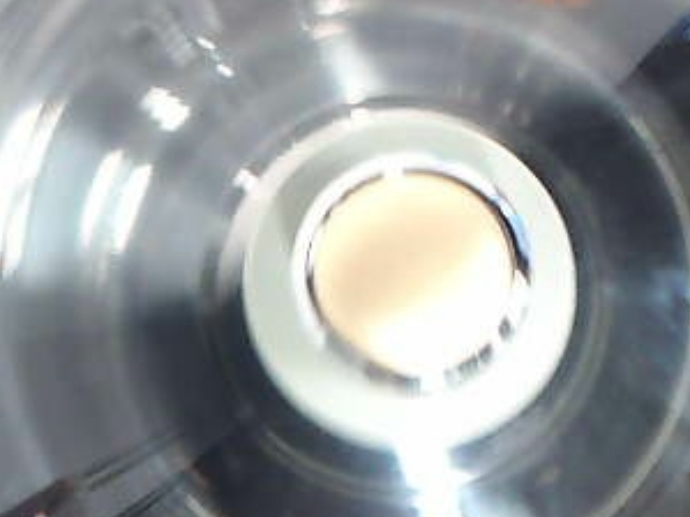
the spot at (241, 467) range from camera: 34.8 centimetres
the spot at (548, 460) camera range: 35.2 centimetres
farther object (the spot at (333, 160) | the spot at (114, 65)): the spot at (114, 65)
